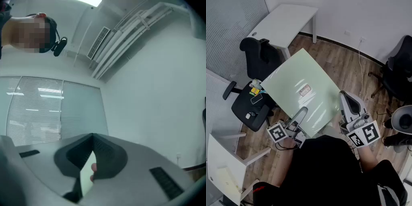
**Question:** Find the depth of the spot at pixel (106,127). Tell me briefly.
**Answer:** 1.47 meters or so.

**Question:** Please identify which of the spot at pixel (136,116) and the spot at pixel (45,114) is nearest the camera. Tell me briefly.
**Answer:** The spot at pixel (45,114), it seems.

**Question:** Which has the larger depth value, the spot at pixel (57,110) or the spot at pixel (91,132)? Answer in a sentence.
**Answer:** It's the spot at pixel (91,132).

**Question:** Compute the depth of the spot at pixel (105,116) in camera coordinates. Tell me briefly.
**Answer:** 1.58 meters, roughly.

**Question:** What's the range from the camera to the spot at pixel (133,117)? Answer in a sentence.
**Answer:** It's about 1.26 meters away.

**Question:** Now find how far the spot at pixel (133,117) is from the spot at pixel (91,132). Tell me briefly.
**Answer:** About 0.94 meters, straight-line.

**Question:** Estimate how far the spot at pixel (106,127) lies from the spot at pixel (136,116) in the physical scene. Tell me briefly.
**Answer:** ~0.74 meters

